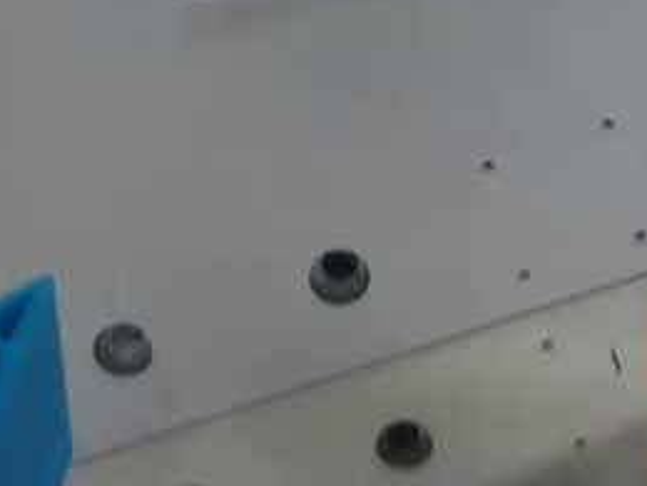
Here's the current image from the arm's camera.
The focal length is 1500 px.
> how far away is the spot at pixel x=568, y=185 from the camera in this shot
It's 17.3 in away.
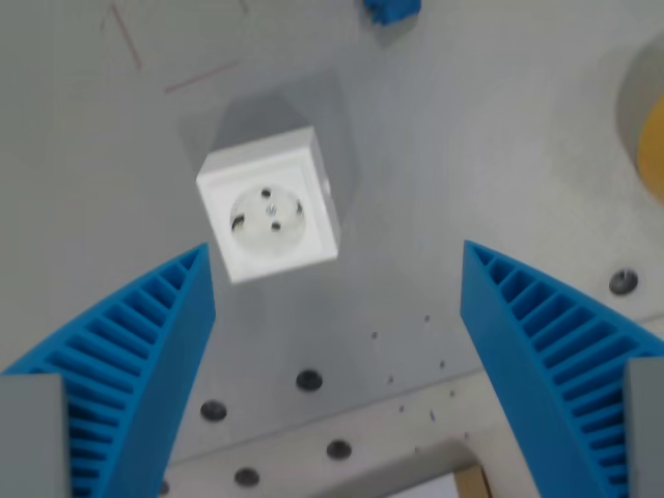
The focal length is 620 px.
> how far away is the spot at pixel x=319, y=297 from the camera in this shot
It's 15.8 in away.
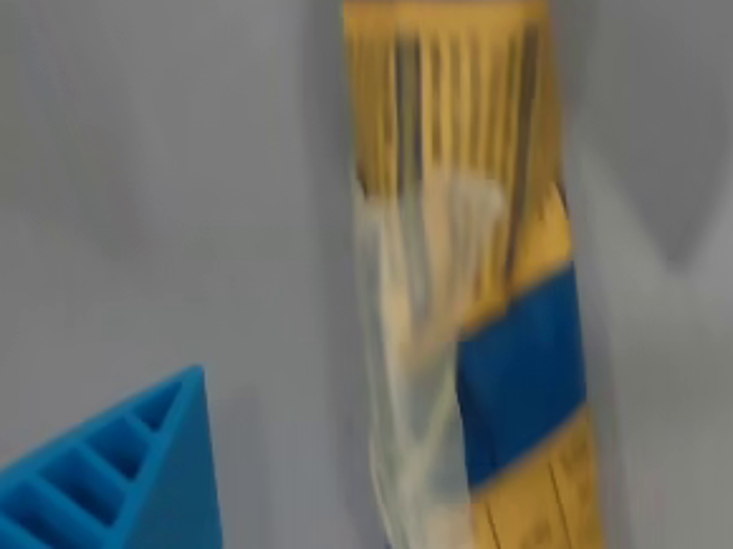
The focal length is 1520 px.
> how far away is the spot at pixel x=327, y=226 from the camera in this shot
It's 9.4 in away.
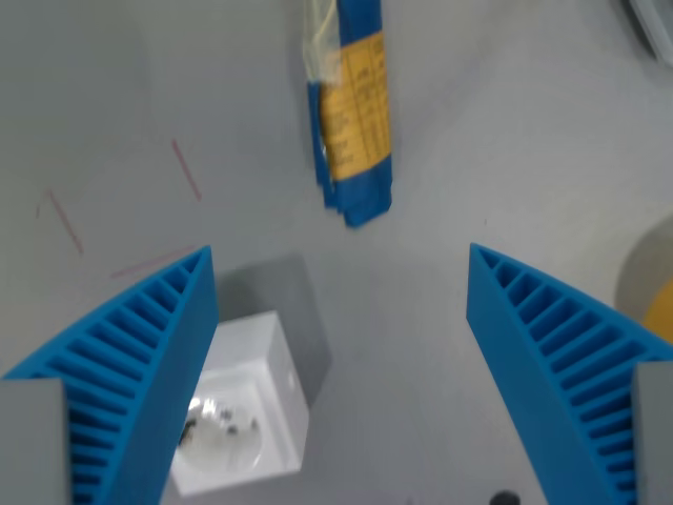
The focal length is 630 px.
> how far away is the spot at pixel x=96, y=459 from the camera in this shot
It's 3.6 in away.
